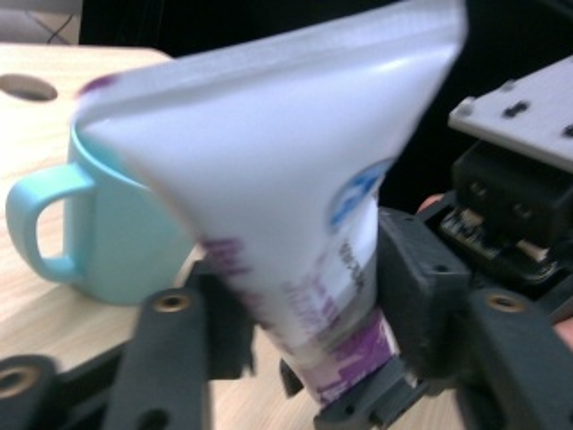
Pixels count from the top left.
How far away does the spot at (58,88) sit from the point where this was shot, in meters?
about 0.387 meters
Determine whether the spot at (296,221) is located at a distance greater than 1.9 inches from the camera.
yes
